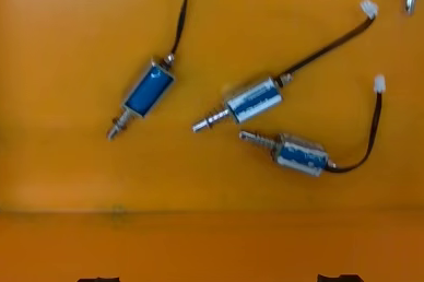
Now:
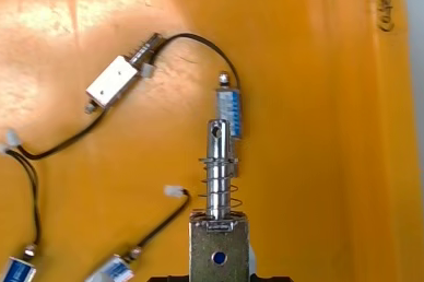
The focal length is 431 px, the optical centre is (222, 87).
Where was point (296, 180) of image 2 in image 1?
out of view
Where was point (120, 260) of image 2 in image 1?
[271, 83]
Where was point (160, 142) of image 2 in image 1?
out of view
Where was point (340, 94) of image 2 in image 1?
out of view
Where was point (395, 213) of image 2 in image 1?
out of view
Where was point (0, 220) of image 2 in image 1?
[133, 23]
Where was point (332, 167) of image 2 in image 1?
out of view
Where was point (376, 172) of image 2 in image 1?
out of view
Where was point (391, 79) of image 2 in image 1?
out of view
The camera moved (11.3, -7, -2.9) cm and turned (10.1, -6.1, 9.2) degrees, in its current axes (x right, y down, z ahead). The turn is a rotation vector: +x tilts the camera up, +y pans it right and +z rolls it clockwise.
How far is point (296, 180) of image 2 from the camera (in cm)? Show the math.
Match in image 1: out of view, so can't triangulate
Estimated depth ≈ 26.4 cm
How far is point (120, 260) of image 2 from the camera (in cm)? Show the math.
Match in image 1: (271, 83)
Lens distortion: small
Without the rotation = (271, 83) rotated by (-10.1, 6.1, -9.2) degrees = (324, 148)
Shift in x = 324 - 120 = 204 px
Pixels from centre = 324 - 222 = 102 px
Depth = (focal length * move right - pixels from centre * move ahead) / shift = (431 * 11.3 - 102 * (-2.9)) / 204 = (4870.3 - (-295.8)) / 204 = 5166.1 / 204 = 25.3 cm
